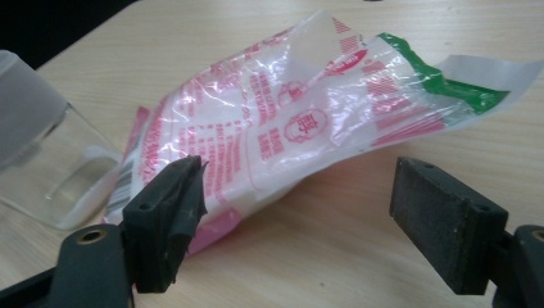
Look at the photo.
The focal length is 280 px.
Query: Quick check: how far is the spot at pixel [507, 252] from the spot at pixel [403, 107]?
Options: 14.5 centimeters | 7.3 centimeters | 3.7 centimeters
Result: 7.3 centimeters
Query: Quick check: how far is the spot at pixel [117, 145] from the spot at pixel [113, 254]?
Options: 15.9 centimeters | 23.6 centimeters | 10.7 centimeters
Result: 23.6 centimeters
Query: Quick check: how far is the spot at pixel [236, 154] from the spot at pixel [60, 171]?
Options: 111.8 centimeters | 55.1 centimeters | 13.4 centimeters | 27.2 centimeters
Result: 13.4 centimeters
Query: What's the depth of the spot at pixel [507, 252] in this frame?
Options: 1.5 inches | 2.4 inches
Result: 2.4 inches
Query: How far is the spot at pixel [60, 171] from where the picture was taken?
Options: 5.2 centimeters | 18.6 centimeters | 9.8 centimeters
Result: 18.6 centimeters
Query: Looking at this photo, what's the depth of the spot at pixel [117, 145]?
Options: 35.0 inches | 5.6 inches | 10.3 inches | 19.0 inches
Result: 10.3 inches
